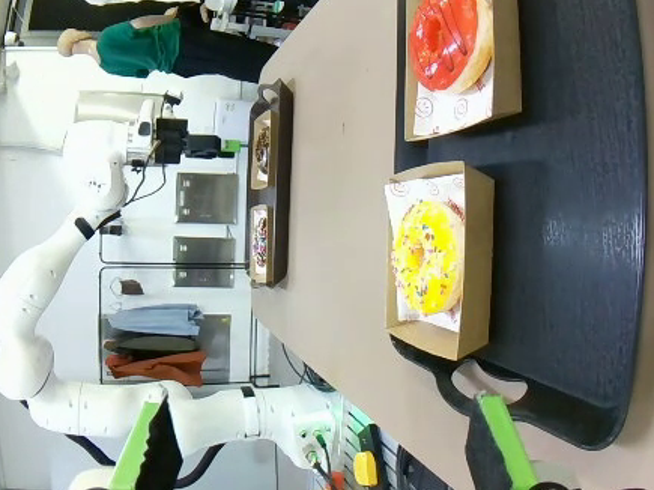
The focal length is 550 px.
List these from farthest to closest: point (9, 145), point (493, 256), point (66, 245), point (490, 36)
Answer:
point (9, 145) > point (66, 245) > point (493, 256) > point (490, 36)

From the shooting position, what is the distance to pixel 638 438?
0.257 meters

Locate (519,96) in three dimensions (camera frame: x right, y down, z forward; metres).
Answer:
(0.136, -0.105, 0.359)

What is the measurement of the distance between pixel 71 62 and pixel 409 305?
4468mm

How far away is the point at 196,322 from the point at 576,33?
4.148 meters

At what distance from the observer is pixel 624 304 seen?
0.272 meters

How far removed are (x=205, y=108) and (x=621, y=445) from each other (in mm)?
4371

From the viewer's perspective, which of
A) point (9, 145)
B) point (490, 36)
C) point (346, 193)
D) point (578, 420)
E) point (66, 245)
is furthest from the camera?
point (9, 145)

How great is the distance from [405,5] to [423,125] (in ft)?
0.435

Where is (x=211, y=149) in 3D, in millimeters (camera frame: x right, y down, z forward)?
(-225, -187, 1039)

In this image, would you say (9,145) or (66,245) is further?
(9,145)

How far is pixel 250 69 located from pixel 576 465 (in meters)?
2.946

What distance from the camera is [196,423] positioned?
39.72 inches

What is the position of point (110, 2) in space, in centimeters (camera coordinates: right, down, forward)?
(-97.3, -110.7, 217.4)

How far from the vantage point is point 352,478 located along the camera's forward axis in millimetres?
988

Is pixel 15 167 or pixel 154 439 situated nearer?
pixel 154 439

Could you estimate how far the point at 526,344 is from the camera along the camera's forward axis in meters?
0.352

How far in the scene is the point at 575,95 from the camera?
31.0cm

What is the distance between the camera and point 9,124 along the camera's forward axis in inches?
151.43

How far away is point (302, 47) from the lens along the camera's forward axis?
907 mm

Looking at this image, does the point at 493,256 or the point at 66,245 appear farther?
the point at 66,245

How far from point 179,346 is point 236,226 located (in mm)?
1085

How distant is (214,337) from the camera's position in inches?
171.38
